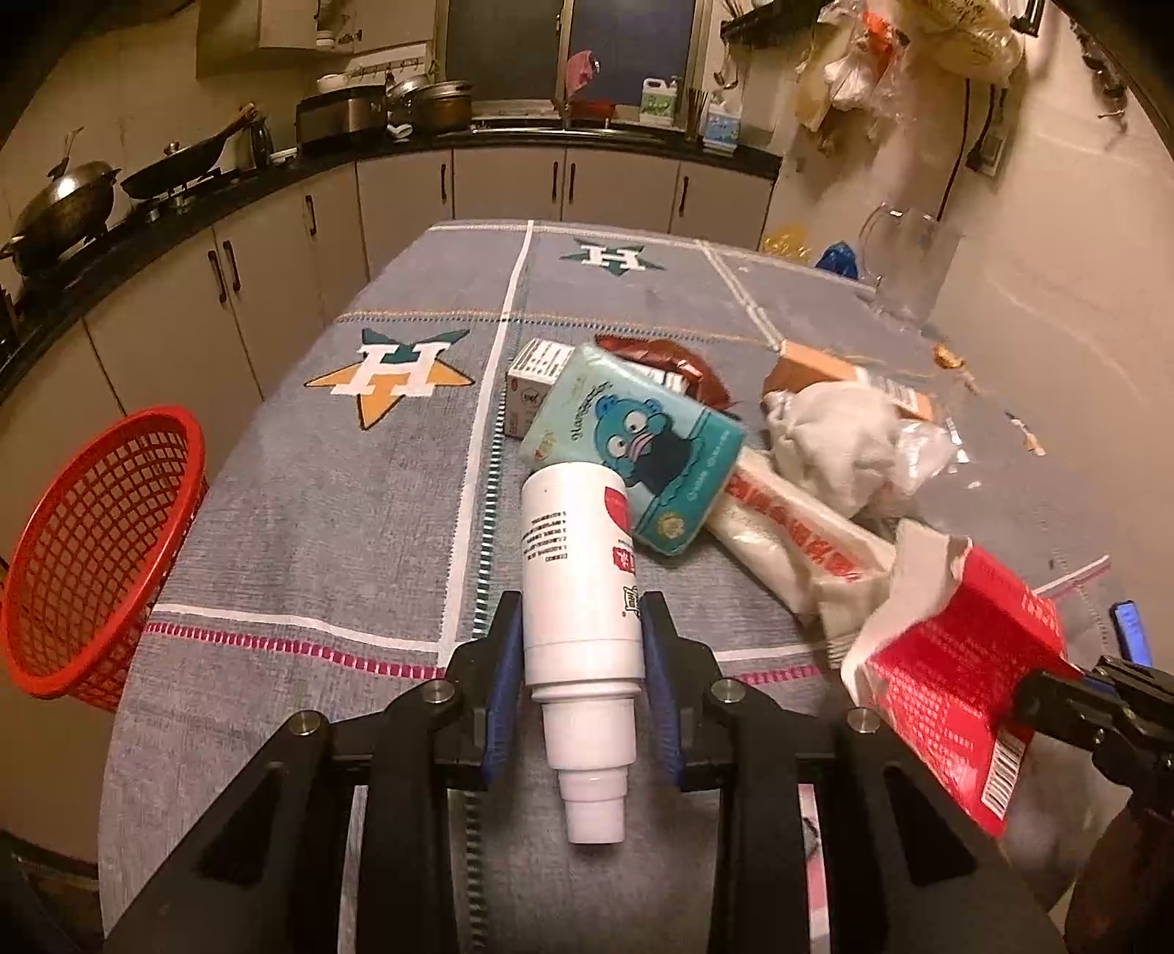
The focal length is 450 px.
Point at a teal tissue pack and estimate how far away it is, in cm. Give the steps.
Position in the image: (674, 452)
Endpoints: (544, 402), (716, 497)
Apparent span = sqrt((716 - 544)**2 + (497 - 402)**2) = 196 px
Real span ~ 7.4 cm
Distance = focal length * real span / apparent span = 450 * 7.4 / 196 = 17.0 cm
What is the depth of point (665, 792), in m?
0.114
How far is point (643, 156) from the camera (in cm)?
114.9
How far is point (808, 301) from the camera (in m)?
0.411
